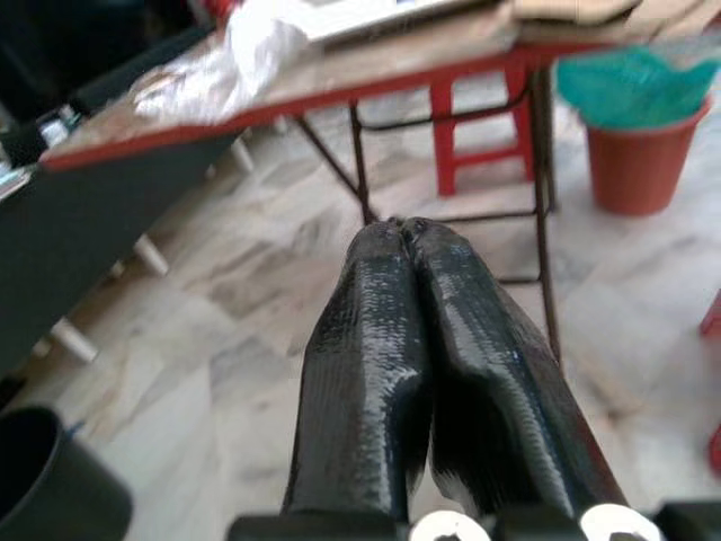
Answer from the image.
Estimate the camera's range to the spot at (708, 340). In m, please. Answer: 0.878 m.
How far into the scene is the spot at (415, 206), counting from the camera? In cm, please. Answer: 147.3 cm.
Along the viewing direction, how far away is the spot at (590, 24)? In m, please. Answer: 0.308 m.
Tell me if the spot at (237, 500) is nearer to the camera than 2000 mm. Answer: Yes.
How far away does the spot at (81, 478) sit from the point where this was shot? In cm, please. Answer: 87.8 cm.
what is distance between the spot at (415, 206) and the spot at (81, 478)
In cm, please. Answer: 110.7 cm.
